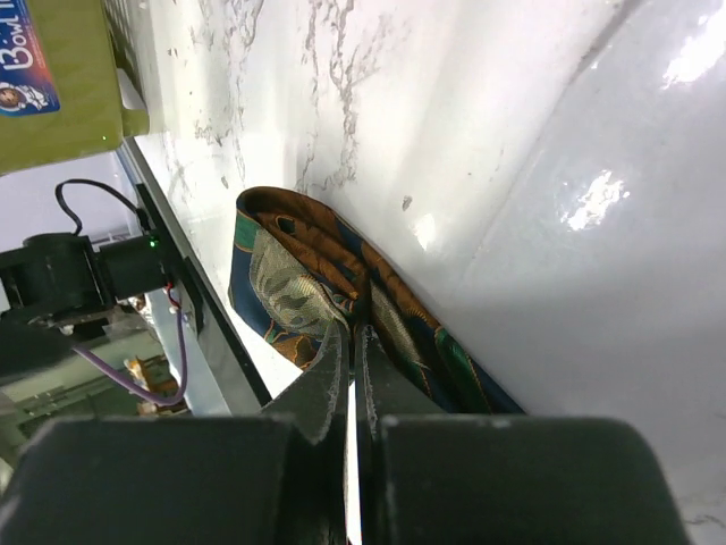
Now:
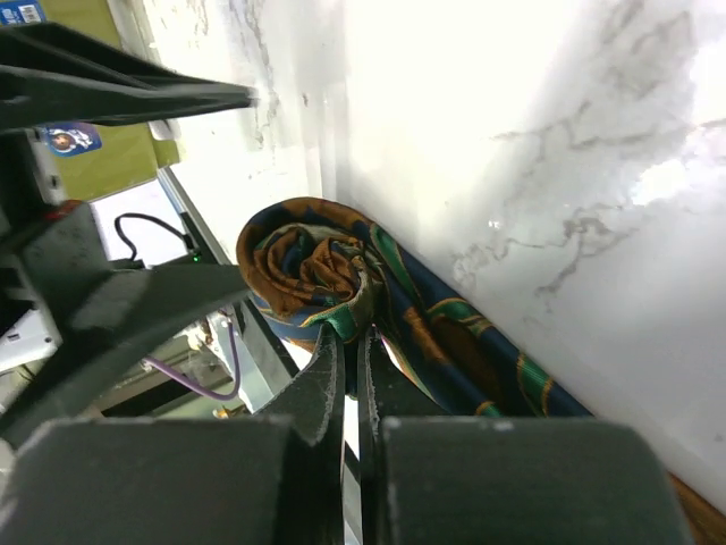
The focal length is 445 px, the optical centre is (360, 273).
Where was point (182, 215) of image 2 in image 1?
[137, 186]
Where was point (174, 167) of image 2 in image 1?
[139, 138]
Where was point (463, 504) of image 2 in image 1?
on the gripper
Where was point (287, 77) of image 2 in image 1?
[380, 166]
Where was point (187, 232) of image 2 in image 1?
[142, 206]
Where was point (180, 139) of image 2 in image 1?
[158, 116]
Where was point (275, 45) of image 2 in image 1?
[372, 125]
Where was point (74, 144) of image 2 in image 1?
[24, 103]
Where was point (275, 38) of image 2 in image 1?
[376, 118]
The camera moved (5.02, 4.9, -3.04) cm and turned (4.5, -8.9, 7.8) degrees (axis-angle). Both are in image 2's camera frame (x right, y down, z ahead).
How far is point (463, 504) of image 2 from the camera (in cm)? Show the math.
In image 1: it moves with the camera, so can't triangulate
Depth: about 3.0 cm
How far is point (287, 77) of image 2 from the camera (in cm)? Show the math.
In image 1: (380, 166)
Lens distortion: small
Without the rotation = (380, 166) rotated by (-4.5, 8.9, -7.8) degrees = (437, 194)
Shift in x = 437 - 287 = 150 px
Pixels from centre = 437 - 360 = 77 px
Depth = (focal length * move right - pixels from centre * move ahead) / shift = (445 * 5.02 - 77 * (-3.04)) / 150 = (2233.9 - (-234.08)) / 150 = 2467.98 / 150 = 16.5 cm
